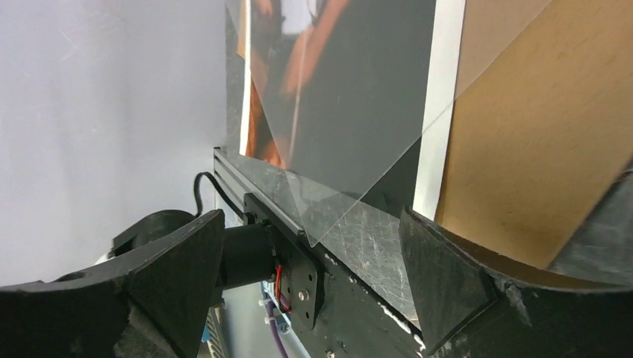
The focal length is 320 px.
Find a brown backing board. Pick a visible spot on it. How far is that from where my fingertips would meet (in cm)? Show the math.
Where the fingertips would meet: at (311, 216), depth ≈ 15.0 cm
Brown backing board: at (541, 143), depth ≈ 12.1 cm
Ahead = object depth − fingertip depth = 12.1 − 15.0 = -2.9 cm
Right of the fingertips ≈ 8.7 cm
Down from the fingertips ≈ -3.1 cm
Total distance = √(ahead² + right² + down²) = √((-2.9)² + 8.7² + (-3.1)²) = 9.7 cm
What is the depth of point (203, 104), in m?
0.570
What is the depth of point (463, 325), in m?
0.085
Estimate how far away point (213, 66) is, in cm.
55.6
